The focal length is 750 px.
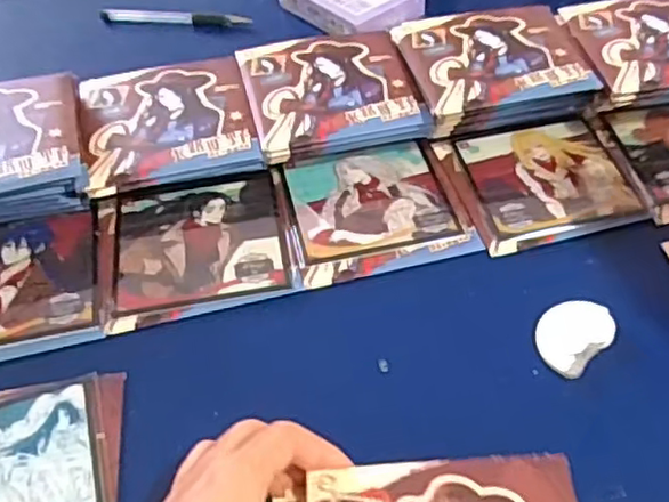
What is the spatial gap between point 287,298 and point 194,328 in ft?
0.186

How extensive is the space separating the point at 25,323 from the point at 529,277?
30.2cm

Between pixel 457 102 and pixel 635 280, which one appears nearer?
pixel 635 280

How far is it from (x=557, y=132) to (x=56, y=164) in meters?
0.344

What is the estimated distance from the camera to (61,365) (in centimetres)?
43.5

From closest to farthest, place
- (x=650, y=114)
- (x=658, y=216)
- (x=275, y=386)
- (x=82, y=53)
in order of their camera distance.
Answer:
1. (x=275, y=386)
2. (x=658, y=216)
3. (x=650, y=114)
4. (x=82, y=53)

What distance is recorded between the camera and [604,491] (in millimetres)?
364

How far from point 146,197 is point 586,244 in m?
0.297

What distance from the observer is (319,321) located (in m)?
0.451

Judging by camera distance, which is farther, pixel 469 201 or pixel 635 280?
pixel 469 201

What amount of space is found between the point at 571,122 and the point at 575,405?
0.246 m

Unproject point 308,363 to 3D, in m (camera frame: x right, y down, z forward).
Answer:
(-0.014, 0.064, 0.432)

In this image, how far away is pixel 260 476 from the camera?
1.012 feet

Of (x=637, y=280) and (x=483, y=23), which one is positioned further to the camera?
(x=483, y=23)

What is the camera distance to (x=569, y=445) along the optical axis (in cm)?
38.1

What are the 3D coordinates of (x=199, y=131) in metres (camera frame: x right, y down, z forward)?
(-0.091, -0.081, 0.523)

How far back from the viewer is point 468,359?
1.391 ft

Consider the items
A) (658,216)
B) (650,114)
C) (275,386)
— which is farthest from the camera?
(650,114)

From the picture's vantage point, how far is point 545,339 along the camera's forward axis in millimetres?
426

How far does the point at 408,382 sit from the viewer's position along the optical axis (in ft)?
1.372

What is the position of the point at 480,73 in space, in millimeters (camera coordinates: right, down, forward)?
(102, -125, 522)

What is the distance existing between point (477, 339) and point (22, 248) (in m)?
0.294

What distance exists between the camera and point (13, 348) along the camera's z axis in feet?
1.472
